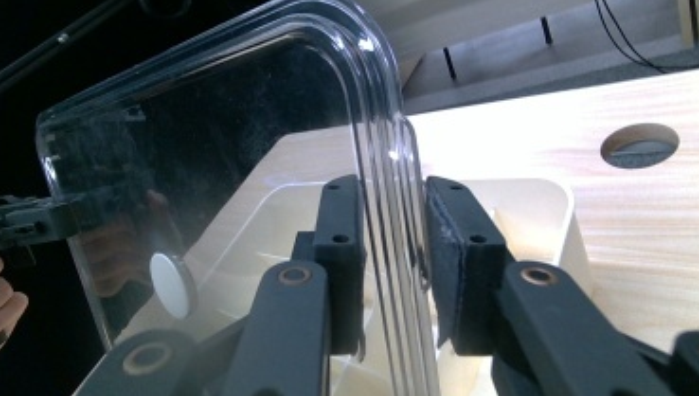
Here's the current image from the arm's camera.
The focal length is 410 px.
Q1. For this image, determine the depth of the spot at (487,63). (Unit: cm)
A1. ~180.5 cm

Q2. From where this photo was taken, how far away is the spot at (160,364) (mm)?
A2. ~55 mm

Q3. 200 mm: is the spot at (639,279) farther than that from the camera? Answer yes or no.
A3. yes

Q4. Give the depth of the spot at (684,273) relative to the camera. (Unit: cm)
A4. ~23.1 cm

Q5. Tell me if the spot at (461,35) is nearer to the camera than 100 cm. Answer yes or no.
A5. no

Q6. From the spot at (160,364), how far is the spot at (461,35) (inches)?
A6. ~66.8 in

